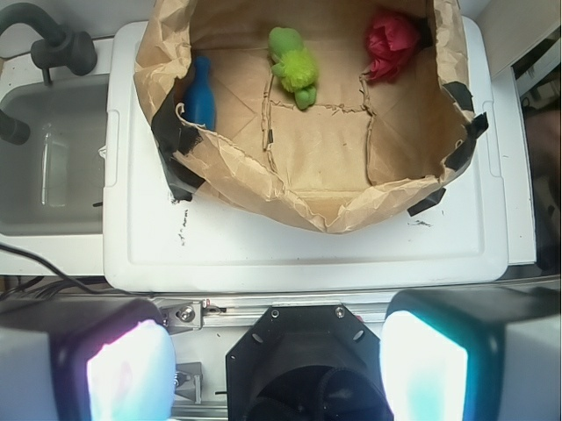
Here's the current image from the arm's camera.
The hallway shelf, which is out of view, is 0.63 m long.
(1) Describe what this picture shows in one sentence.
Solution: A brown paper container holding a blue, a green and a red object sits on a white surface beside a grey sink, with a gripper's glowing jaws at the bottom of the view.
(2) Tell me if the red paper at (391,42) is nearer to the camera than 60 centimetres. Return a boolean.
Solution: True
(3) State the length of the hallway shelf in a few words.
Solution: 0.63 m
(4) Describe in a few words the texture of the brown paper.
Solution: Wrinkled and creased
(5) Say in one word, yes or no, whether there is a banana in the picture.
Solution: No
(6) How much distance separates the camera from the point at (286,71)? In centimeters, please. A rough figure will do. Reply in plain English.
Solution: The point at (286,71) has a depth from the camera of 27 centimetres.
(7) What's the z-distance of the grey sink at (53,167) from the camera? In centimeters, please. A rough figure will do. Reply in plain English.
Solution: The camera is separated from the grey sink at (53,167) by 31 centimetres.
